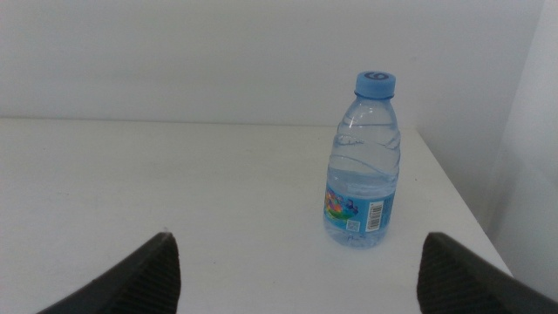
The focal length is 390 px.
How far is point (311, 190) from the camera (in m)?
0.471
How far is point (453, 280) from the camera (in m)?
0.098
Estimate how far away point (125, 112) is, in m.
0.640
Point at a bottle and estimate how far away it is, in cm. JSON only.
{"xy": [363, 167], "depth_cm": 33.9}
